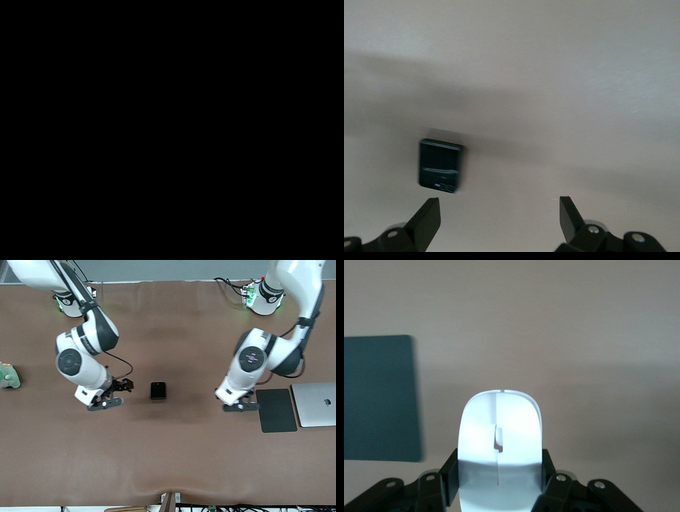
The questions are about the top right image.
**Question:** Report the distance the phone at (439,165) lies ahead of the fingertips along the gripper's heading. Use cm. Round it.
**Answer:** 17

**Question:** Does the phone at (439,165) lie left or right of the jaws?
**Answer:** left

